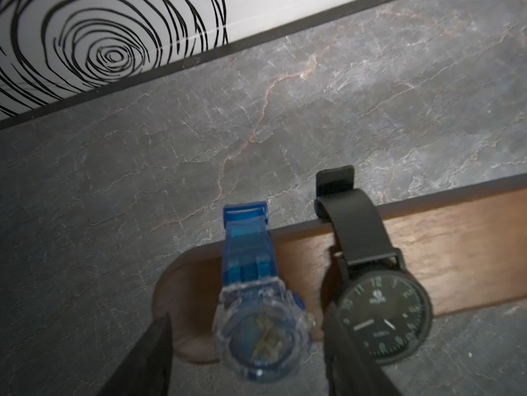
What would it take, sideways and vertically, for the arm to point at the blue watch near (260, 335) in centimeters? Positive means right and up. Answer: (0.5, -2.0)
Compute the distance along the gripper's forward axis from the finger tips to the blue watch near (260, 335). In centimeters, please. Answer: 1.2
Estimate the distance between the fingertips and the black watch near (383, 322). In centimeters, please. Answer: 6.3
